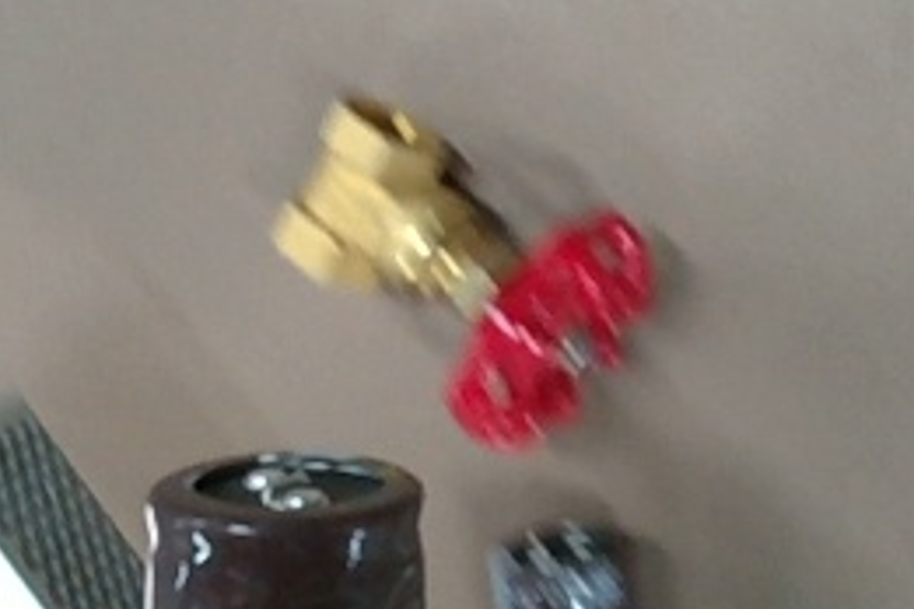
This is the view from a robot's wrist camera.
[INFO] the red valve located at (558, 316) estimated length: 0.049 m
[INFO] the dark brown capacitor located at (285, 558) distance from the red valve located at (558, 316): 0.117 m
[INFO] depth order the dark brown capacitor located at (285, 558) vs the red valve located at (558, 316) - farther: the red valve
